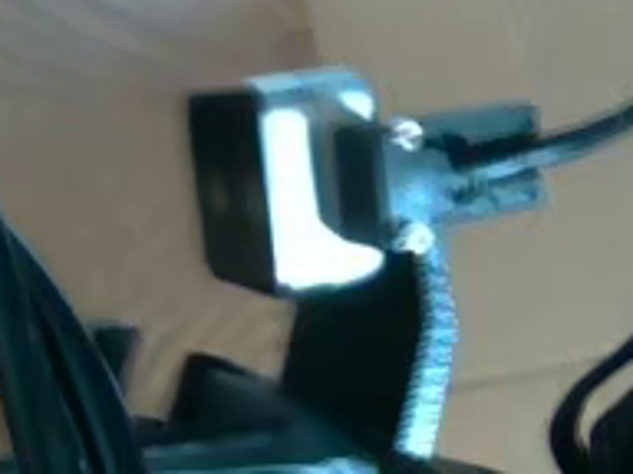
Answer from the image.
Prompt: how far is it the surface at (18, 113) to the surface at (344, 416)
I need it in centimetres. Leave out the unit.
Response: 42.7

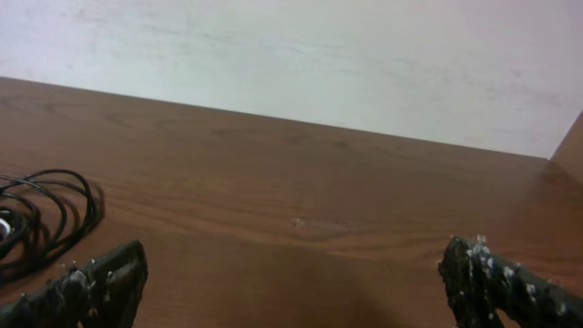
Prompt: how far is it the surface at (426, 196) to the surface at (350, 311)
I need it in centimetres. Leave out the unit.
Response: 24.7

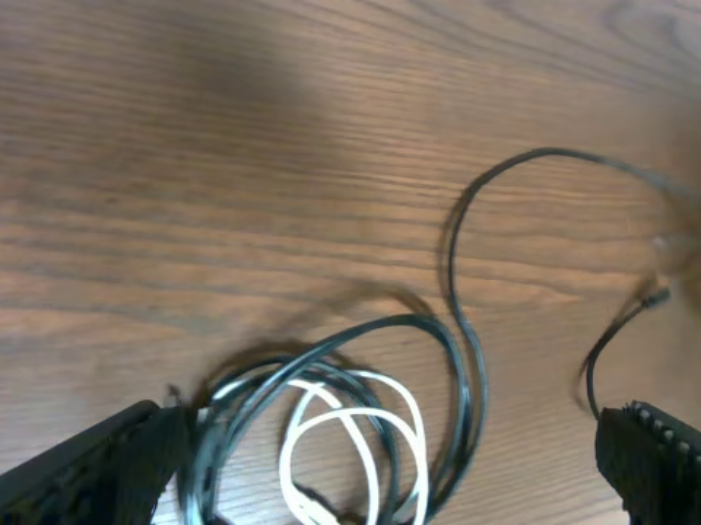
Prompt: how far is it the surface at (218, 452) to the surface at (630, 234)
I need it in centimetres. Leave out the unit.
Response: 36.6

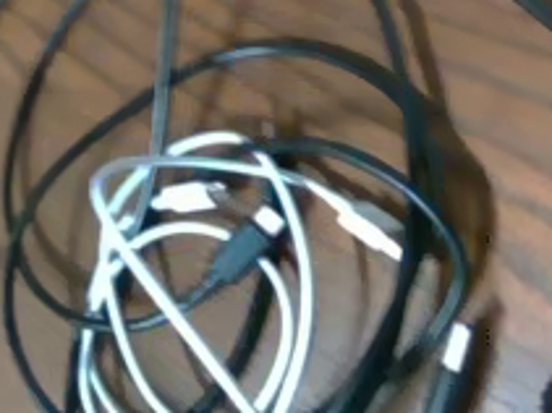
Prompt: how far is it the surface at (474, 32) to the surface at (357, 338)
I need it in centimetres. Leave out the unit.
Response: 9.7

